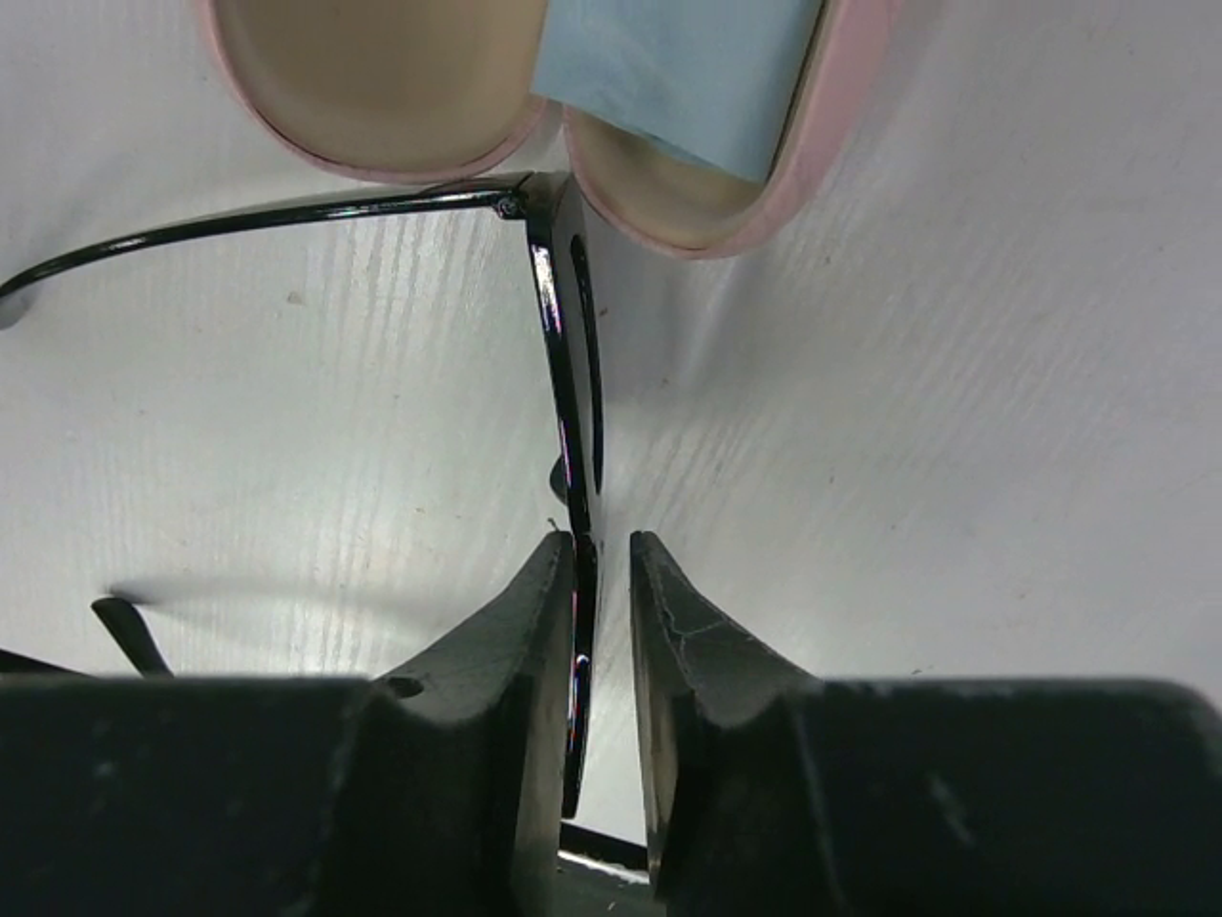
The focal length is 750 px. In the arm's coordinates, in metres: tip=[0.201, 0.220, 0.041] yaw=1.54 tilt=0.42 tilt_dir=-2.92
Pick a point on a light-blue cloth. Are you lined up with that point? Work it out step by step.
Light-blue cloth: pixel (694, 75)
Going straight down, the gripper lands at: (617, 467)
Error right in the image ≈ 0.013 m
Error up in the image ≈ 0.083 m
Image right, in the arm's axes = (cos(yaw), sin(yaw)) = (cos(1.54), sin(1.54)) = (0.031, 1.000)
Image up, in the arm's axes = (-sin(yaw), cos(yaw)) = (-1.000, 0.031)
Move = error right · image right + error up · image up = 0.013 · (0.031, 1.000) + 0.083 · (-1.000, 0.031) = (-0.083, 0.016) m
New position = tip + move = (0.201, 0.220) + (-0.083, 0.016) = (0.118, 0.236) m
Length of the move = √((-0.083)² + 0.016²) = 0.085 m
Lined up (within 0.02 m)? 0.085 ≥ 0.02, so no
